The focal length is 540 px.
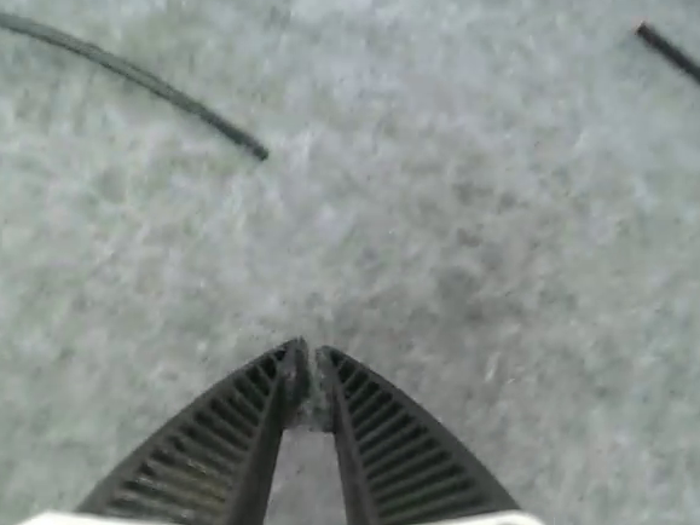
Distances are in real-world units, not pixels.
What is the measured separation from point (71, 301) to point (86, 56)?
0.201ft

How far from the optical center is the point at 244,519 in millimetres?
89

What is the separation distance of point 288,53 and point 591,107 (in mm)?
103

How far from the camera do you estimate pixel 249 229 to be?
14.3 centimetres

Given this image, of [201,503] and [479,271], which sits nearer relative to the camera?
[201,503]

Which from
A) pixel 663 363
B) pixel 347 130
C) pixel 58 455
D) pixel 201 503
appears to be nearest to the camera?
pixel 201 503

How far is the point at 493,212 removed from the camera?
166 millimetres

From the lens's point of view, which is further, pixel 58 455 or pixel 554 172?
pixel 554 172

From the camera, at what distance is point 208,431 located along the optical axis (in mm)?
96

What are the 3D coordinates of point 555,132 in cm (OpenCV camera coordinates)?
(6.7, -4.2, 17.7)

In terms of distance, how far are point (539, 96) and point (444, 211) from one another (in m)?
0.05

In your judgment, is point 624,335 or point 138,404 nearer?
point 138,404

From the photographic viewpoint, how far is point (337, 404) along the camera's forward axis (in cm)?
11.5

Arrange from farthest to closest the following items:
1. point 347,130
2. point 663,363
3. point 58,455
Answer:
point 663,363, point 347,130, point 58,455

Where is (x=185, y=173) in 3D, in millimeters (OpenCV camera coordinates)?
(-42, -23, 140)

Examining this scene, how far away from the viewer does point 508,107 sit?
0.17 m

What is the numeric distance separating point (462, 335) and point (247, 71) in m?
0.10

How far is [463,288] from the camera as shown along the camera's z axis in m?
0.16

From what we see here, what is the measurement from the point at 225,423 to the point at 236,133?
0.256 ft

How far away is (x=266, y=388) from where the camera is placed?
11.6 cm

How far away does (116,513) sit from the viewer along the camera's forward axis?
77 millimetres

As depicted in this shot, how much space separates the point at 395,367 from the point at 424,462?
0.188 ft

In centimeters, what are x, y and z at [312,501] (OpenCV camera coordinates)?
(-0.9, 6.0, 13.8)
